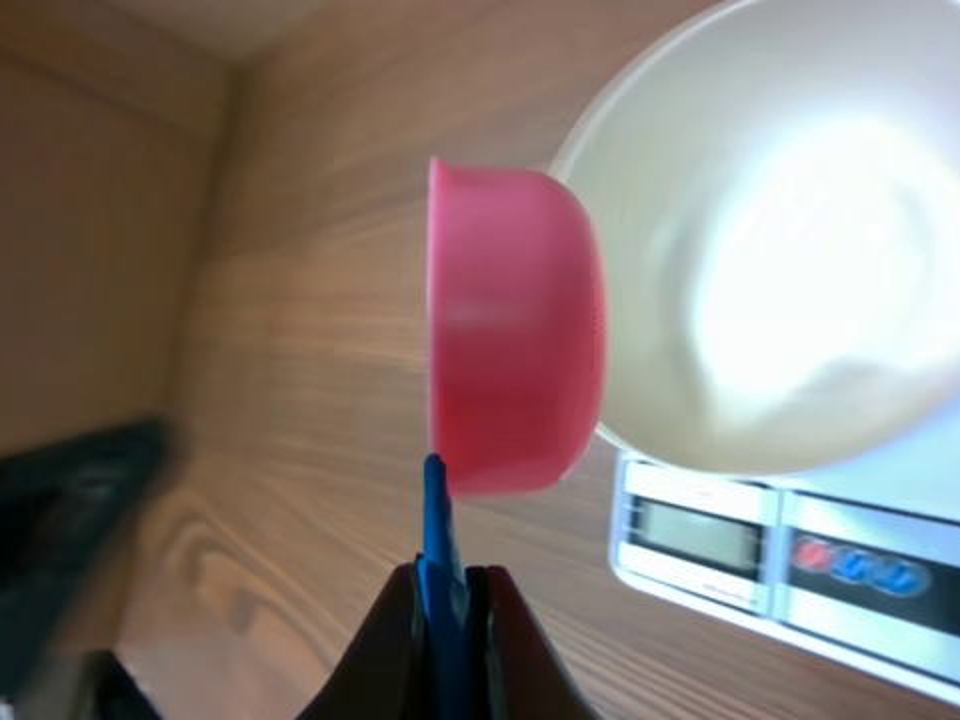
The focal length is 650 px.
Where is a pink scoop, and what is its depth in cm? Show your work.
Location: (513, 259)
Edges: (517, 171), (517, 491)
Apparent size = 491 - 171 = 320 px
Real size ≈ 5.9 cm
Distance = focal length · real size / apparent size = 650 · 5.9 / 320 = 12.0 cm
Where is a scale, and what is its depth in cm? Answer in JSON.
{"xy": [865, 559], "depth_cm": 24.0}
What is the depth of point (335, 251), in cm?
60.0
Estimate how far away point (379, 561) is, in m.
0.475
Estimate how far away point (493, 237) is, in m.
0.112
